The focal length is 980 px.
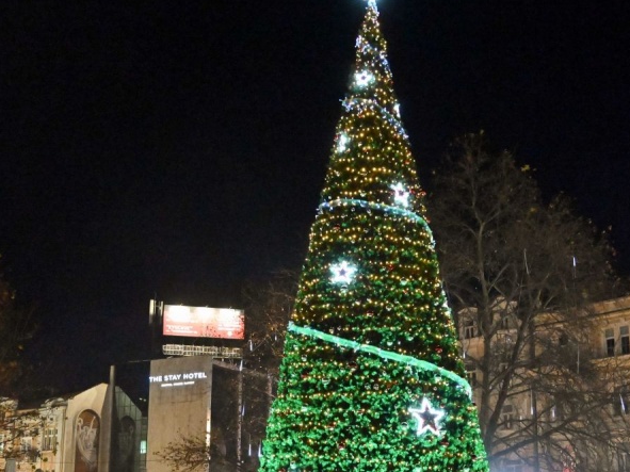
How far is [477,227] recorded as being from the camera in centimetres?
2455

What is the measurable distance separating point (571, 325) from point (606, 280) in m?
2.33

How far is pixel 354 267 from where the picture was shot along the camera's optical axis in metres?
14.2

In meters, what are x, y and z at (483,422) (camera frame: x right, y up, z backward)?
(4.04, -4.47, -23.09)

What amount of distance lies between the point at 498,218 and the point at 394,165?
9.83 m

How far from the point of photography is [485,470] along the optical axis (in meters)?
14.0

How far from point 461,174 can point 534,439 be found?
6.72 meters

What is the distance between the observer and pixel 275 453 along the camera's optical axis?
45.0 feet

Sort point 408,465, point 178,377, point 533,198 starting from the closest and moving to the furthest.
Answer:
point 408,465
point 533,198
point 178,377

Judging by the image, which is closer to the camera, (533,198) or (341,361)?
(341,361)

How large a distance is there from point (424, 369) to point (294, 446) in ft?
6.95

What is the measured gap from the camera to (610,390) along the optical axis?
2480cm

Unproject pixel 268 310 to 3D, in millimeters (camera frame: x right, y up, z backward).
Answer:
(-1208, -1954, -25621)

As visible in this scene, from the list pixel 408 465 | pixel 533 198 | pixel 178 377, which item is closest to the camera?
pixel 408 465

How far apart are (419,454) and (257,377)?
50.2 ft

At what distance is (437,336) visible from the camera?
46.2 feet

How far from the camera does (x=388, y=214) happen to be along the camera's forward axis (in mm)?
14553

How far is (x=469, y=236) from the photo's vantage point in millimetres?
24755

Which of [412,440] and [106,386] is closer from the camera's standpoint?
[412,440]

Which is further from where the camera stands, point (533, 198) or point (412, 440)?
point (533, 198)

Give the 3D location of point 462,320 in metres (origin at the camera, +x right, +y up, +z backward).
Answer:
(4.03, -2.30, -26.47)

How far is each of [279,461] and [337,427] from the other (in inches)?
37.6

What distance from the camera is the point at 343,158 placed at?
1498cm
